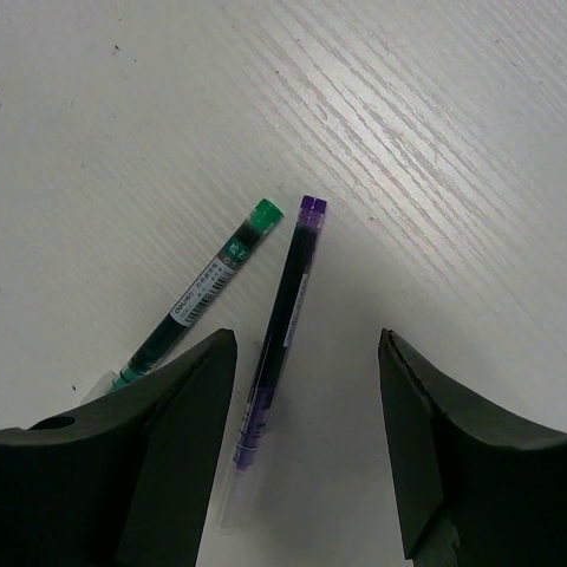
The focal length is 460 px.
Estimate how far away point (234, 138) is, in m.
0.177
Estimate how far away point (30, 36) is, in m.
0.177
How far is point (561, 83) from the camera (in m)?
0.166
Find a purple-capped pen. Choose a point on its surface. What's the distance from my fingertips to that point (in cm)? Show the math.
Where the fingertips would meet: at (306, 342), depth ~ 14.9 cm
Purple-capped pen: at (293, 284), depth ~ 17.9 cm
Ahead = object depth - fingertip depth = 17.9 - 14.9 = 3.0 cm
Right of the fingertips ~ -0.6 cm
Down from the fingertips ~ -1.9 cm
Distance = sqrt(ahead**2 + right**2 + down**2) = sqrt(3.0**2 + (-0.6)**2 + (-1.9)**2) = 3.6 cm
